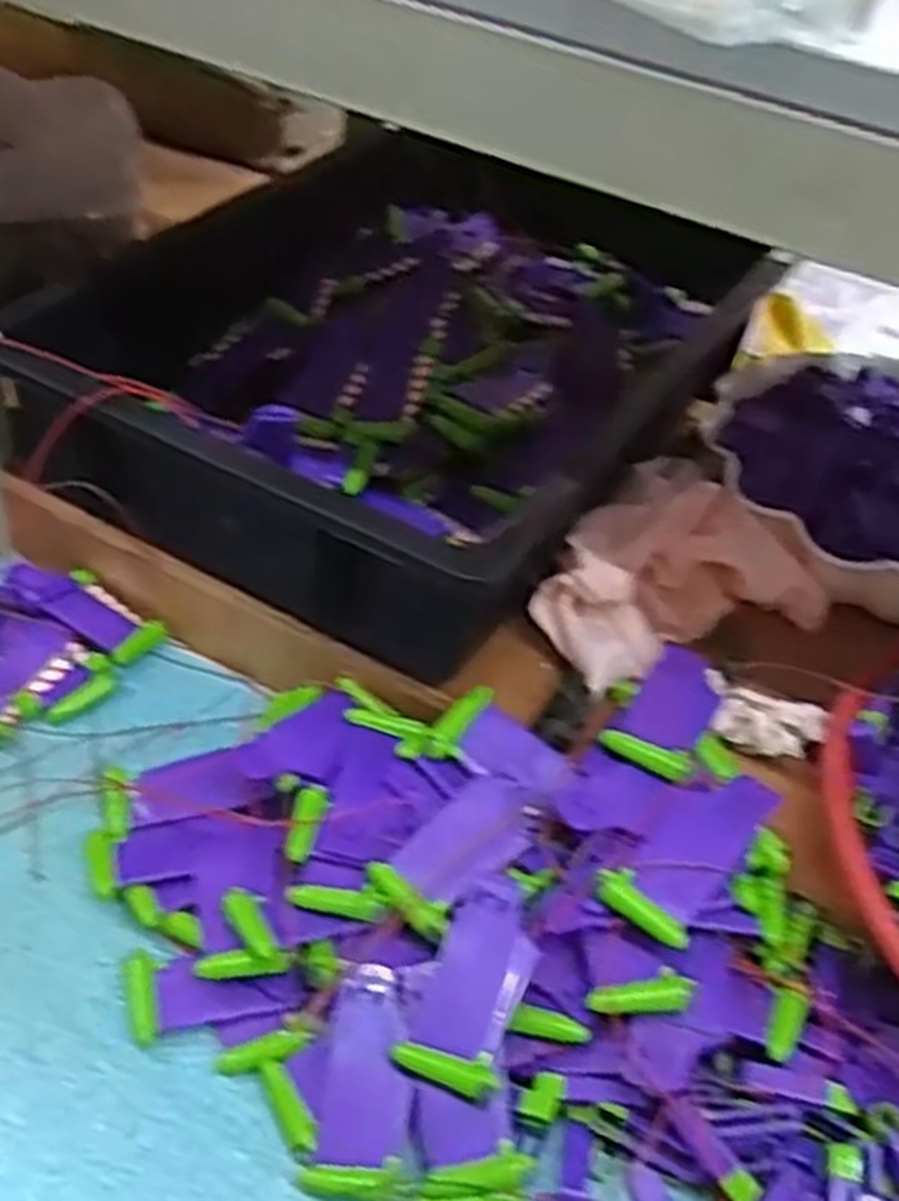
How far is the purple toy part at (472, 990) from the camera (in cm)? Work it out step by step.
Edge pixels: (517, 888), (433, 1085)
True size ≈ 8.8 cm
Apparent size = √((517 - 433)² + (1085 - 888)²) = 214 px
Focal length ≈ 1100 px
Depth = focal length × true size / apparent size = 1100 × 8.8 / 214 = 45.2 cm
